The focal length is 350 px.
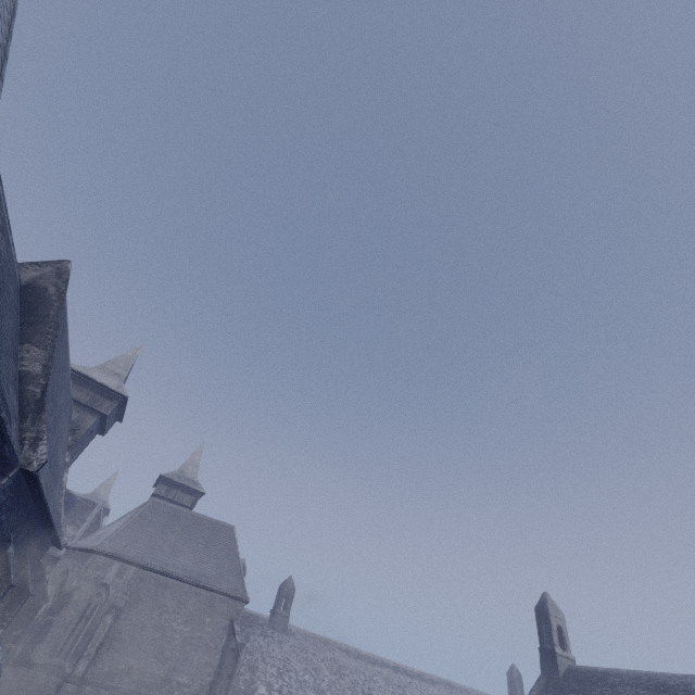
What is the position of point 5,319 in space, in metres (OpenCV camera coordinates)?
(-8.53, -0.69, 8.68)

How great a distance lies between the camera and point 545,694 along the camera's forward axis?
21.5m

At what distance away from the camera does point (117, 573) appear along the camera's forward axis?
21.4m

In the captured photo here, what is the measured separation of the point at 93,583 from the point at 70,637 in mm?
2505

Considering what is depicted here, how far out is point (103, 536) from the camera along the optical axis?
23125mm

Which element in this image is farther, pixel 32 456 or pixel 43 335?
pixel 43 335

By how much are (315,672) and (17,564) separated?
107 feet

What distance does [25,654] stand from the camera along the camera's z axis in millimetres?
17750

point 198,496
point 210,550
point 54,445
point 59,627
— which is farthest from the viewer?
point 198,496

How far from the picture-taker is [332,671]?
35531mm

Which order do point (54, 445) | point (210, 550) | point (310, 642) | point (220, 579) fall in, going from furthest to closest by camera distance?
1. point (310, 642)
2. point (210, 550)
3. point (220, 579)
4. point (54, 445)

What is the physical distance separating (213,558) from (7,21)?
92.8ft

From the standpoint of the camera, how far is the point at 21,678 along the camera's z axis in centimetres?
1758

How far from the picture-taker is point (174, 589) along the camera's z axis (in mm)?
21906

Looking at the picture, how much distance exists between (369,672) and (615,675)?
2761 cm

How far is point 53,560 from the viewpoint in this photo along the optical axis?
23938 millimetres

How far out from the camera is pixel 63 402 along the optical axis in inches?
656

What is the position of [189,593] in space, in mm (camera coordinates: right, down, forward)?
(-10017, 15594, 22031)

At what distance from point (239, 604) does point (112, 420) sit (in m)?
15.0

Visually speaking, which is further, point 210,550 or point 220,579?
point 210,550

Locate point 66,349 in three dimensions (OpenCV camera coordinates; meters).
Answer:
(-12.91, 0.07, 15.98)

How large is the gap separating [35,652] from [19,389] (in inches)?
713

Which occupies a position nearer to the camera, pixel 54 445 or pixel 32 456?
pixel 32 456
